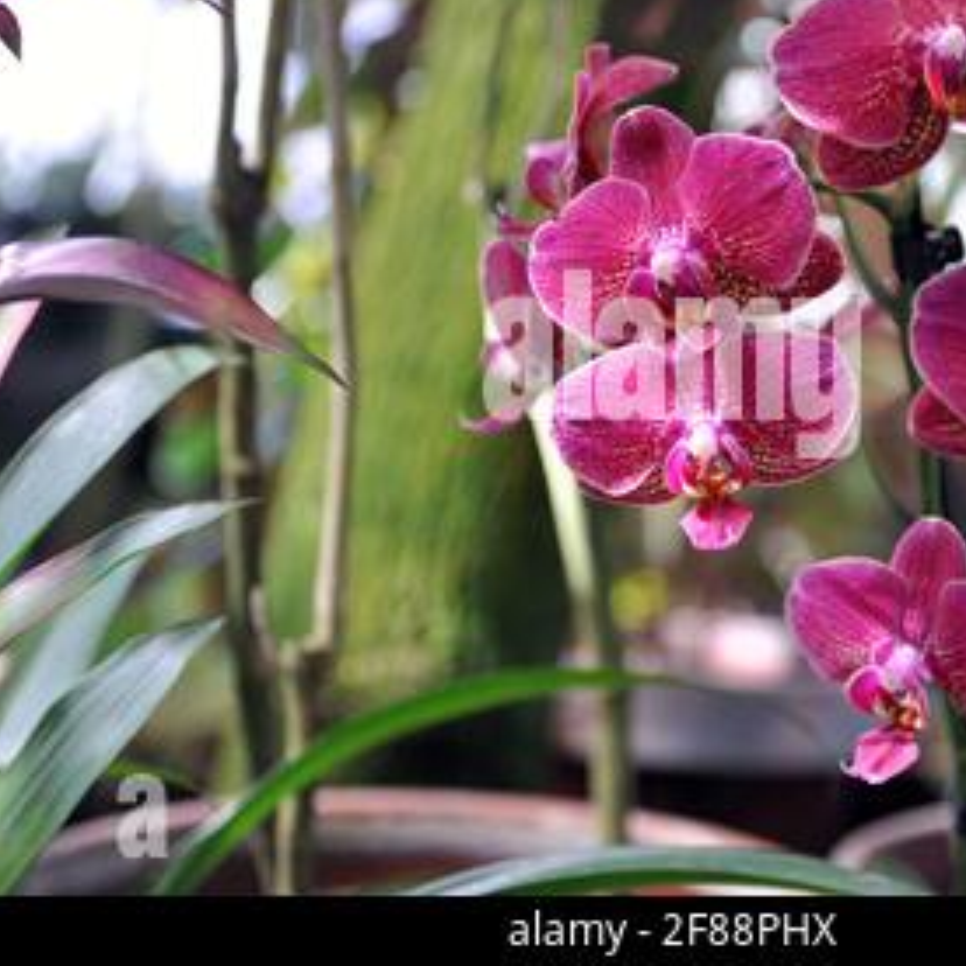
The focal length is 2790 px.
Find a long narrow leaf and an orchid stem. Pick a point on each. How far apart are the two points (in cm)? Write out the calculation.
Long narrow leaf: pixel (663, 873), depth ~ 80.3 cm
Orchid stem: pixel (936, 509), depth ~ 74.9 cm
Difference in the image plane ~ 13.0 cm
Depth difference = 80.3 - 74.9 = 5.4 cm
Straight-line distance = sqrt(difference in the image plane**2 + depth difference**2) = sqrt(13.0**2 + 5.4**2) = 14.1 cm
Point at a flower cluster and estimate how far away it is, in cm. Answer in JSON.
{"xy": [785, 390], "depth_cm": 69.9}
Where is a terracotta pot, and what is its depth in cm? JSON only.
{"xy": [372, 838], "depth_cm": 106.4}
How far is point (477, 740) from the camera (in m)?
1.26
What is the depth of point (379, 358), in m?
1.21
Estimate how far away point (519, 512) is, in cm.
118.7
